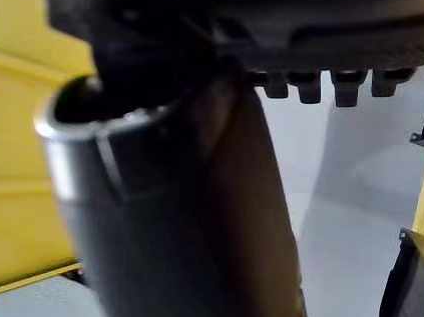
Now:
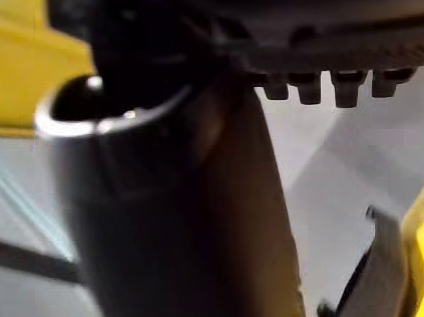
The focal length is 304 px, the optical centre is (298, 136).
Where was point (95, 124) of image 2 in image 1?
on the gripper
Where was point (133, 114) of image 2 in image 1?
on the gripper
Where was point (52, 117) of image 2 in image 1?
on the gripper
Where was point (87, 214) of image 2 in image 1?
on the gripper
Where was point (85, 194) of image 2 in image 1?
on the gripper
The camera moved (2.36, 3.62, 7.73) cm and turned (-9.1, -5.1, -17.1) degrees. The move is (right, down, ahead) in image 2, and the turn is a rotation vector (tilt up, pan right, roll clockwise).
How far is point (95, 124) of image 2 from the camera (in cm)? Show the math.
Same point in image 1: it moves with the camera, so can't triangulate
Depth by eye ≈ 5.0 cm
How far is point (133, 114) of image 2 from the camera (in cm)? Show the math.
Same point in image 1: it moves with the camera, so can't triangulate
Depth by eye ≈ 5.2 cm
